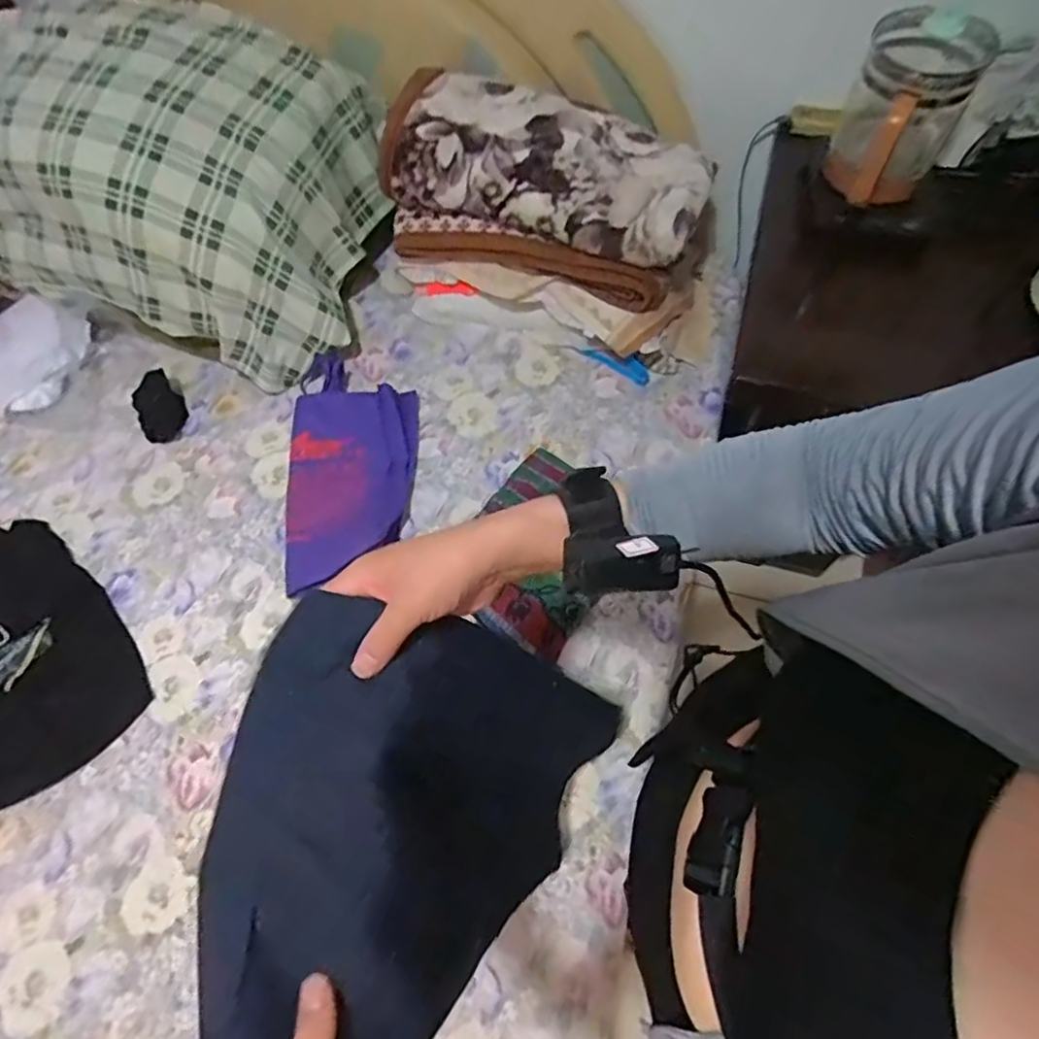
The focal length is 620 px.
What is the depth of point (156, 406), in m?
1.165
